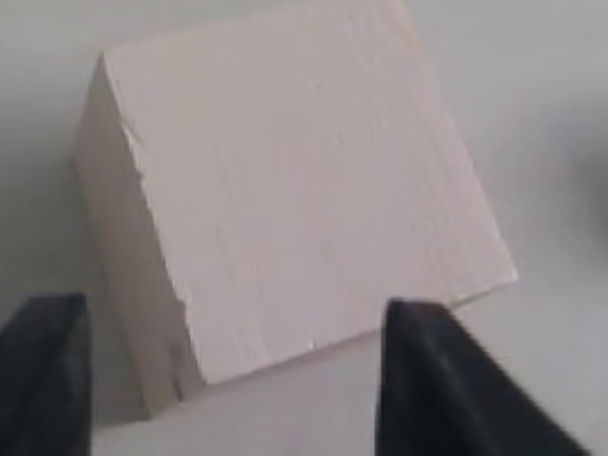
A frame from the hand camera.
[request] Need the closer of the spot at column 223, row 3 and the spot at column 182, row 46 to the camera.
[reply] spot at column 182, row 46
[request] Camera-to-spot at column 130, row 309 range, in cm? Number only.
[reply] 29.8
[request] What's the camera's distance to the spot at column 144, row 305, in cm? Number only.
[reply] 28.0
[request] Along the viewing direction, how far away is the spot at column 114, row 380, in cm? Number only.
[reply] 31.3
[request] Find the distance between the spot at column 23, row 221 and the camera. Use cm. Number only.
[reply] 31.7
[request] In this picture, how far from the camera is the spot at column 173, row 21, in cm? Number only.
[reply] 34.5
